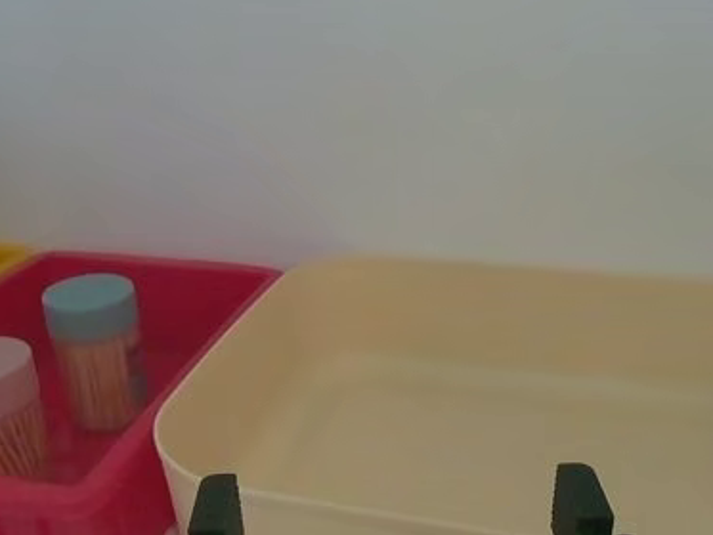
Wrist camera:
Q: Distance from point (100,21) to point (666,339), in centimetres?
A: 40.6 centimetres
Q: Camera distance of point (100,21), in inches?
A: 19.2 inches
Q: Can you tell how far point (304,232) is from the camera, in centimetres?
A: 50.6 centimetres
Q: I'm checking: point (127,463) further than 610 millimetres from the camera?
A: no
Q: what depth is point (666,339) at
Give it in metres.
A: 0.461 metres
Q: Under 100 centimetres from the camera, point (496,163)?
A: yes
